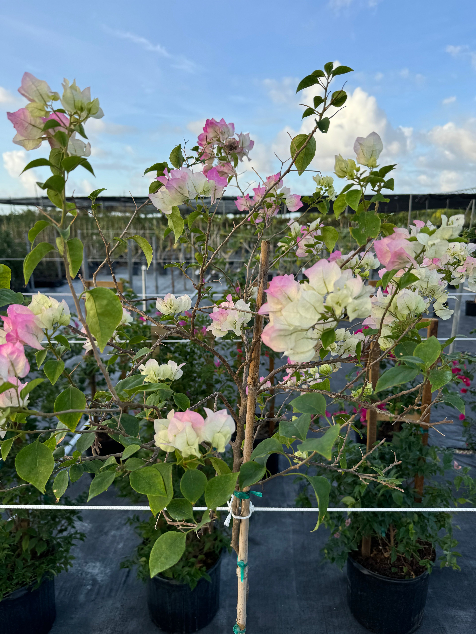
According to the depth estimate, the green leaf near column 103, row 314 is 79.3 cm from the camera.
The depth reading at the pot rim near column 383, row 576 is 171.5 cm.
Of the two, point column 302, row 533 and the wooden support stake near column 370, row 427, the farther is point column 302, row 533.
